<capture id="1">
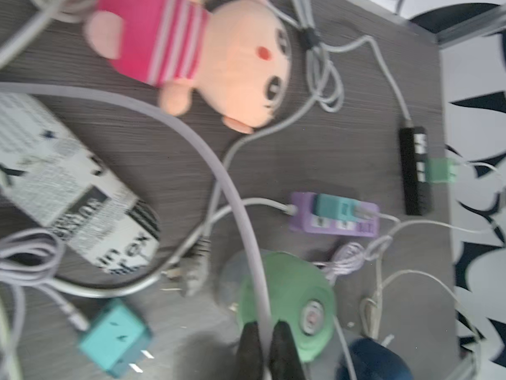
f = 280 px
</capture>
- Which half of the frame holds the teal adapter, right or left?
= left
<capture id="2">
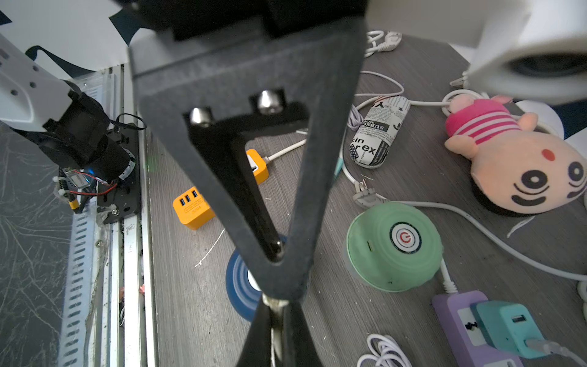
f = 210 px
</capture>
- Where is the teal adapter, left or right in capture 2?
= right
